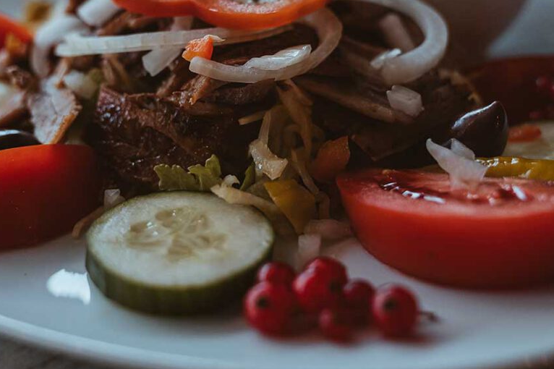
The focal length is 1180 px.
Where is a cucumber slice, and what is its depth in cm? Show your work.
Location: (176, 252)
Endpoints: (86, 259), (273, 242)
Apparent size = sqrt((273 - 86)^2 + (259 - 242)^2) = 188 px
Actual size ≈ 4.4 cm
Distance from the camera = focal length * actual size / apparent size = 1180 * 4.4 / 188 = 27.6 cm
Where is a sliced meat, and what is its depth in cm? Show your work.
Location: (160, 137)
Endpoints: (90, 134), (248, 143)
Apparent size = sqrt((248 - 90)^2 + (143 - 134)^2) = 158 px
Actual size ≈ 4.3 cm
Distance from the camera = focal length * actual size / apparent size = 1180 * 4.3 / 158 = 32.1 cm
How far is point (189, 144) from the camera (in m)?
0.320
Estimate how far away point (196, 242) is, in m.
0.279
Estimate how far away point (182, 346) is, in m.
0.254
